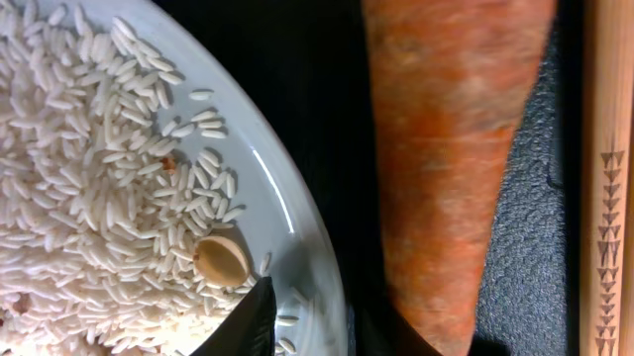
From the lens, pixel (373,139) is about 8 centimetres away.
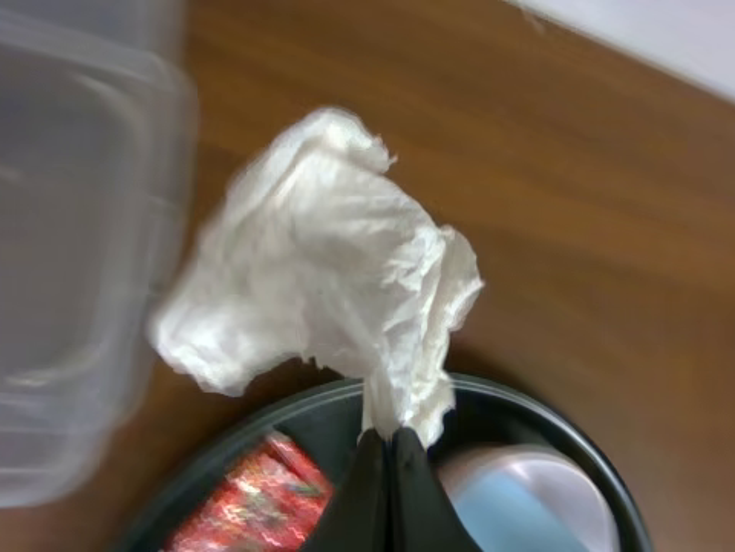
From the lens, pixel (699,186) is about 36 centimetres away.
